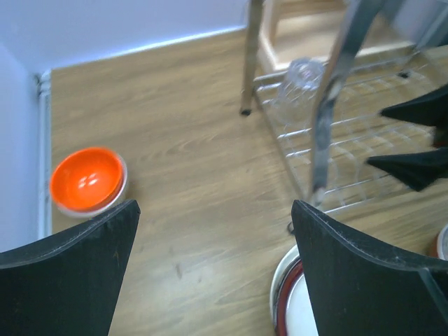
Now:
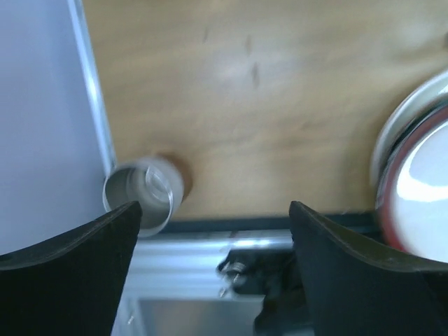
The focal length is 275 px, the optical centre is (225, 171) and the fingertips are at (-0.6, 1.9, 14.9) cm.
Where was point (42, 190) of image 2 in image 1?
out of view
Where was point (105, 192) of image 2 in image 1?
out of view
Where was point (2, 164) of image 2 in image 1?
out of view
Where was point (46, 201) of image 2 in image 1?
out of view
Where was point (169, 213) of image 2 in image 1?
out of view
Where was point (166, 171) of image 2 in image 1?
out of view
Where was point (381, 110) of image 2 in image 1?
[267, 277]
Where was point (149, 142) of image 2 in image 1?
out of view
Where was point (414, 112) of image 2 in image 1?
[283, 272]
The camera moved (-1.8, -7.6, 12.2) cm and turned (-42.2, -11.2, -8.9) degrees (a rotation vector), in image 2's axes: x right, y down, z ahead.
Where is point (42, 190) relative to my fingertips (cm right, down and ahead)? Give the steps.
Match in image 1: out of view, so can't triangulate
Estimated depth ≈ 31.5 cm
Right of the camera ≈ -21.3 cm
Down from the camera ≈ 2.2 cm
From the fingertips = (right, down, depth) − fingertips = (-21.3, 2.2, 31.5) − (-0.6, 1.9, 14.9) = (-20.7, 0.3, 16.6) cm
Between the fingers? no
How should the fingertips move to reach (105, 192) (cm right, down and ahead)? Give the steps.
Match in image 1: out of view, so can't triangulate
Estimated depth ≈ 29.4 cm
Right of the camera ≈ -13.0 cm
Down from the camera ≈ 2.2 cm
From the fingertips = (right, down, depth) − fingertips = (-13.0, 2.2, 29.4) − (-0.6, 1.9, 14.9) = (-12.4, 0.3, 14.5) cm
Between the fingers? no
